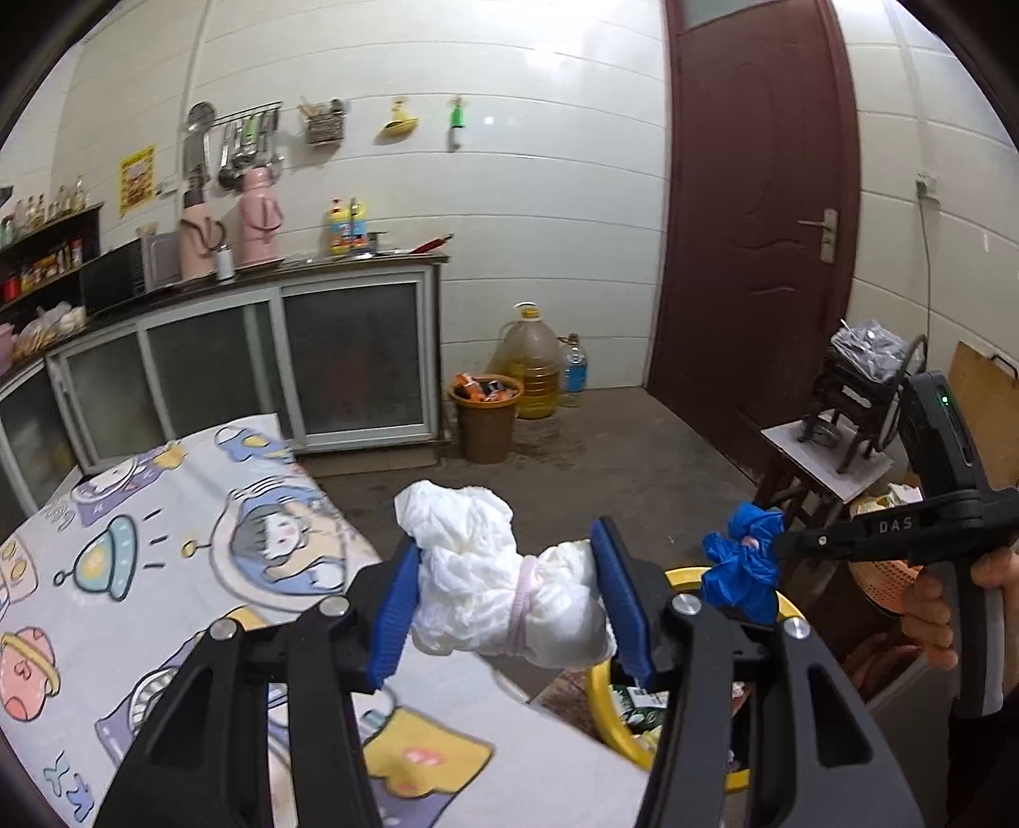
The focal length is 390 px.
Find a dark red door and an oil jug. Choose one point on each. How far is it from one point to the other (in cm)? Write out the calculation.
Dark red door: at (758, 192), depth ≈ 106.9 cm
Oil jug: at (532, 364), depth ≈ 170.4 cm
Offset in the image plane ≈ 106.4 cm
Depth offset = 170.4 - 106.9 = 63.5 cm
Straight-line distance = sqrt(offset in the image plane^2 + depth offset^2) = sqrt(106.4^2 + 63.5^2) = 123.9 cm
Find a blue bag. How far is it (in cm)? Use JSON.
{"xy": [741, 567], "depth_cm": 21.5}
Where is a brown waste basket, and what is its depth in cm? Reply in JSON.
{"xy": [486, 418], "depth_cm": 136.8}
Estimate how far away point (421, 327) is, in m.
1.16
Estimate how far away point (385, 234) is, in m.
1.39
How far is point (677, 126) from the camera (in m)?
1.36
